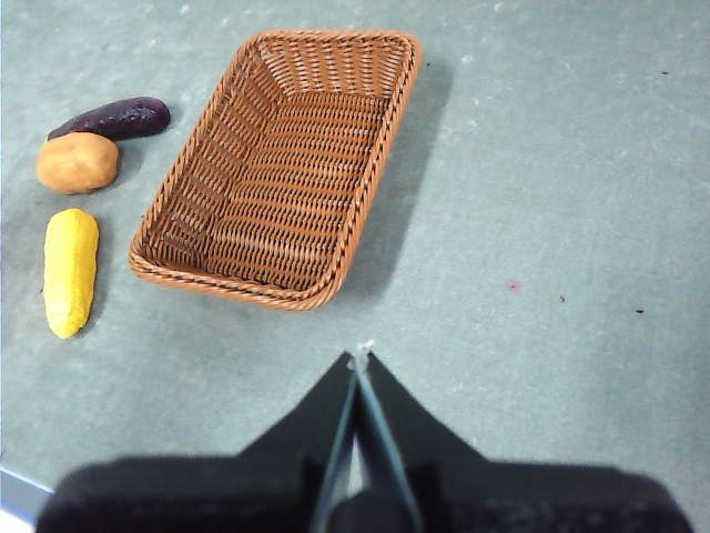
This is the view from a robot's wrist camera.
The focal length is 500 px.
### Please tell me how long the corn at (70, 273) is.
I make the corn at (70, 273) about 12.6 centimeters.

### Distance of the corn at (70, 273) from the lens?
Roughly 45.6 centimeters.

